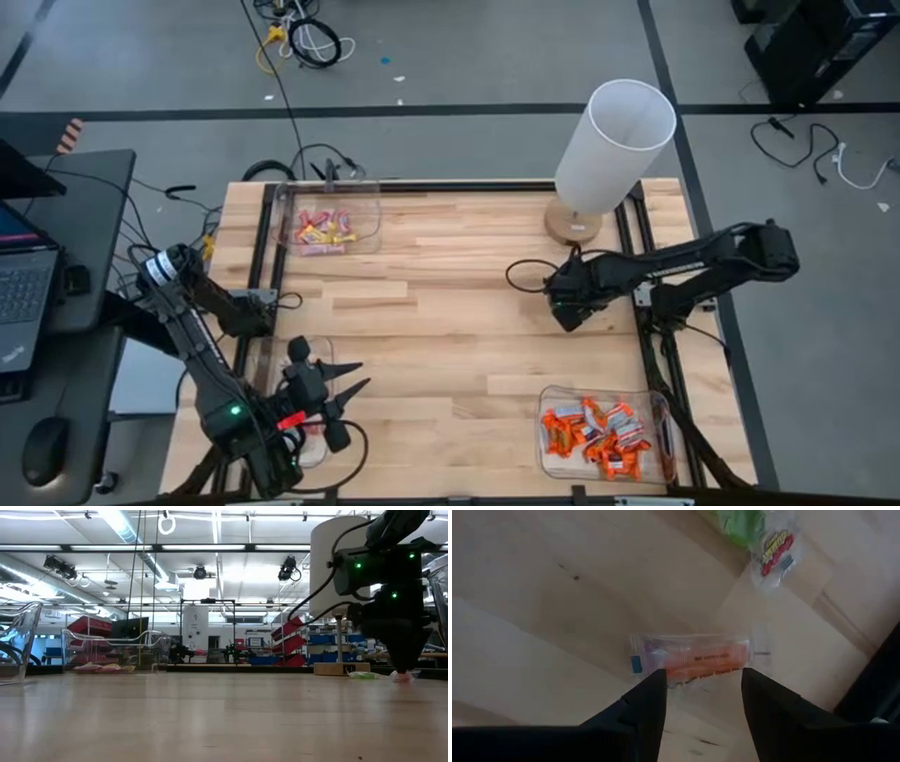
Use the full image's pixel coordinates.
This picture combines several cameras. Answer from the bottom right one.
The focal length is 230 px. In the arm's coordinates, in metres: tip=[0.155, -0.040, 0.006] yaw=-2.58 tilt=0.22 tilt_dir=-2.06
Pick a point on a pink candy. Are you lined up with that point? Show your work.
Pink candy: at (693, 661)
Spot straight below the gripper: (690, 662)
Offset right in the picture ≈ 0.001 m
Offset up in the picture ≈ 0.000 m
Picture right, in the arm's axes = (cos(yaw), sin(yaw)) = (cos(-2.58), sin(-2.58)) = (-0.846, -0.533)
Picture up, in the arm's axes = (-sin(yaw), cos(yaw)) = (0.533, -0.846)
Move = offset right * picture right + offset up * picture up = 0.001 * (-0.846, -0.533) + 0.000 * (0.533, -0.846) = (-0.001, -0.001) m
Target = tip + move = (0.155, -0.040) + (-0.001, -0.001) = (0.154, -0.041) m
Distance to move = sqrt((-0.001)^2 + (-0.001)^2) = 0.001 m
Lined up (within 0.02 m)? 0.001 < 0.02, so yes
